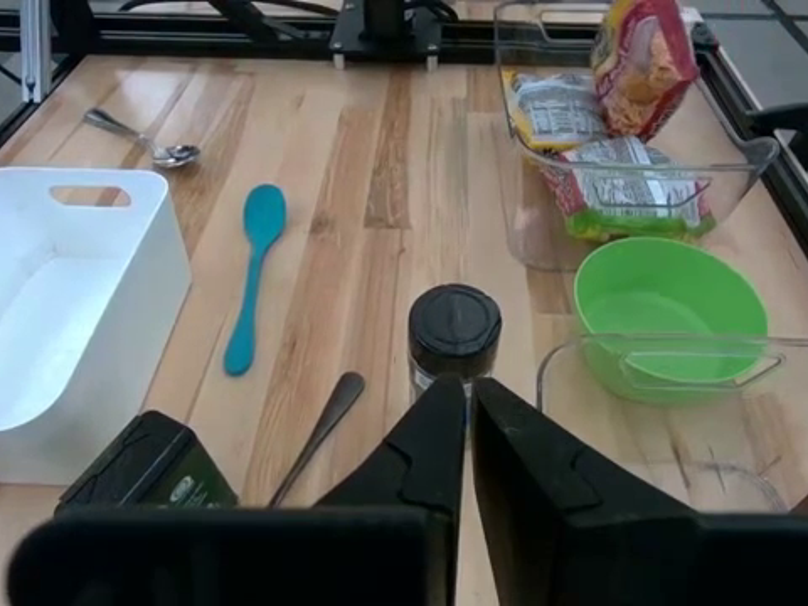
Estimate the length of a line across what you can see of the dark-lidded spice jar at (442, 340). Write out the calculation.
Real size ≈ 4.2 cm
Edges: (407, 343), (498, 337)
Apparent size = √((498 − 407)² + (343 − 337)²) = 91 px
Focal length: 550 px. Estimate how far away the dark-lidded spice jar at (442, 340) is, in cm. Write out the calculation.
Distance from the camera = focal length × real size ÷ apparent size = 550 × 4.2 ÷ 91 = 25.4 cm
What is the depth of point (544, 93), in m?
0.529
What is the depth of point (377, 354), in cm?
37.4
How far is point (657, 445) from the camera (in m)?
0.331
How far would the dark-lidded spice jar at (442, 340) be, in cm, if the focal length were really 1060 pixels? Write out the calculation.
Distance from the camera = focal length × real size ÷ apparent size = 1060 × 4.2 ÷ 91 = 48.9 cm
